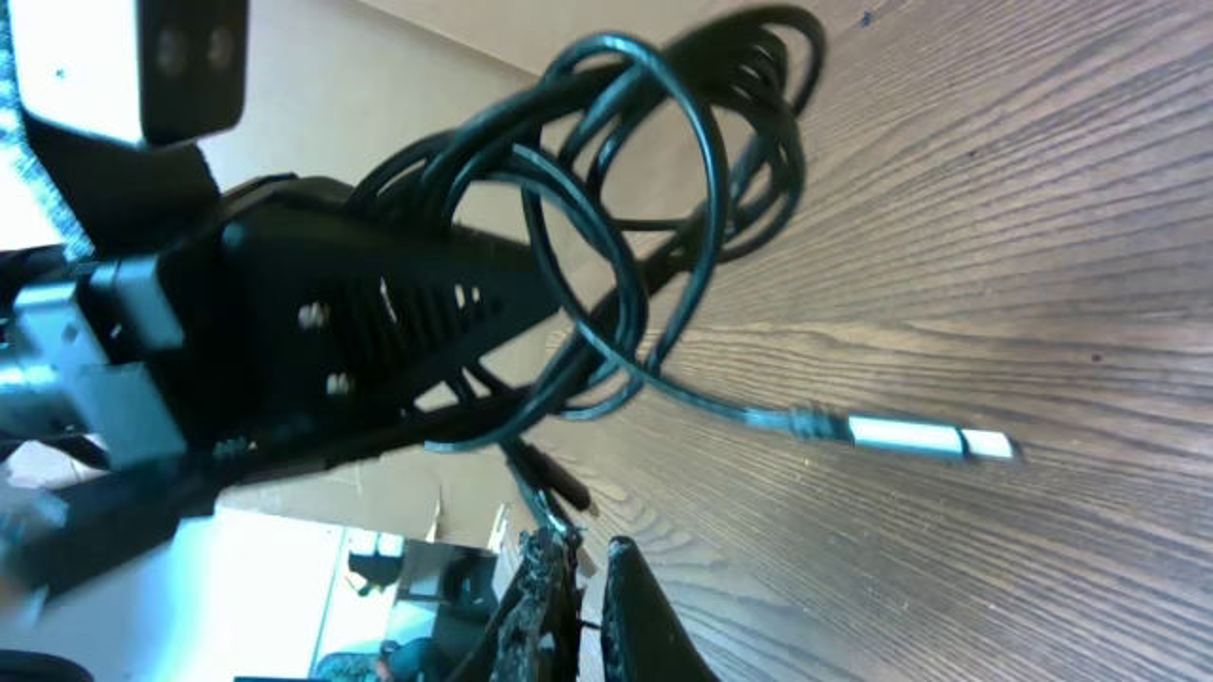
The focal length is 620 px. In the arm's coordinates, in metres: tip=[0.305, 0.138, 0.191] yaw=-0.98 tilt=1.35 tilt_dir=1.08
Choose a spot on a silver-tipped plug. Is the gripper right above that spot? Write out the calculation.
Silver-tipped plug: pixel (910, 440)
Spot straight below the gripper: right of the image
Offset right in the image ≈ -0.090 m
Offset up in the image ≈ 0.101 m
Image right, in the arm's axes = (cos(yaw), sin(yaw)) = (cos(-0.98), sin(-0.98)) = (0.557, -0.830)
Image up, in the arm's axes = (-sin(yaw), cos(yaw)) = (0.830, 0.557)
Move = offset right × image right + offset up × image up = -0.090 × (0.557, -0.830) + 0.101 × (0.830, 0.557) = (0.034, 0.131) m
Goal = tip + move = (0.305, 0.138) + (0.034, 0.131) = (0.339, 0.269) m
Length of the move = √(0.034² + 0.131²) = 0.135 m
Lined up (within 0.02 m)? 0.135 ≥ 0.02, so no
